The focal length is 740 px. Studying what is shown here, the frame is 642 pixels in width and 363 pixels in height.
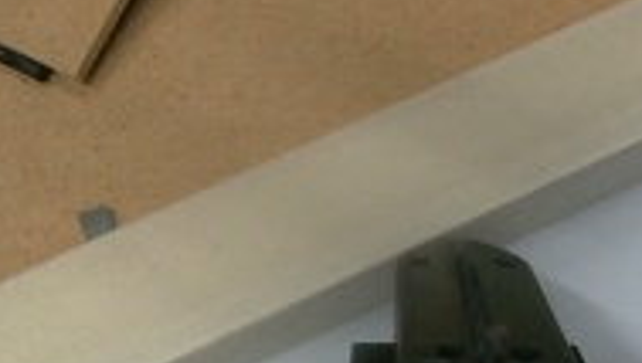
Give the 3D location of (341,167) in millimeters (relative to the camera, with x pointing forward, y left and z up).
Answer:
(130, -4, 2)

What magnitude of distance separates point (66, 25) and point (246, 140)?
54 millimetres

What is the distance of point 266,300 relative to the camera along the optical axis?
0.116 m

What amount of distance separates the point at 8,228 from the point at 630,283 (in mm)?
128

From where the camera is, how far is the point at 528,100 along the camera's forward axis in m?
0.129

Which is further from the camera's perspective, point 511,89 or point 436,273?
point 511,89

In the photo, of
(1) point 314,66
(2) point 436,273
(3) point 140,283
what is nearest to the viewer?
(2) point 436,273

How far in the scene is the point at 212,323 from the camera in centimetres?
11.7

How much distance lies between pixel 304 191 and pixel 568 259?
5.0 centimetres

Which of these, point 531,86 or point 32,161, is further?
point 32,161

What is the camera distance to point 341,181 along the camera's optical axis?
0.419 feet

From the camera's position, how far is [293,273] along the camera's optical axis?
0.118m

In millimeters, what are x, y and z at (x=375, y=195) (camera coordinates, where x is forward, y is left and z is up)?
(123, -9, -2)

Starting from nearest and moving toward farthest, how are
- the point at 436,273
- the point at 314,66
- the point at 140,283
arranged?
the point at 436,273 < the point at 140,283 < the point at 314,66

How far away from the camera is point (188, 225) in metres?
0.133

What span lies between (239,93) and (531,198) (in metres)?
0.073

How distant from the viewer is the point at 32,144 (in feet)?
0.566

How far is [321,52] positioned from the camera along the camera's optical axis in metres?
0.166

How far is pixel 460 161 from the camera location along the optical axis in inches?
4.85

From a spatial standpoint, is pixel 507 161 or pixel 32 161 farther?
pixel 32 161

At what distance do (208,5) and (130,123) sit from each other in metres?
0.034

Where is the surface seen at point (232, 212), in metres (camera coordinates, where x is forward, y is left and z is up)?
(0.132, 0.015, -0.006)

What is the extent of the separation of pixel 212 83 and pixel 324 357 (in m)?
0.070
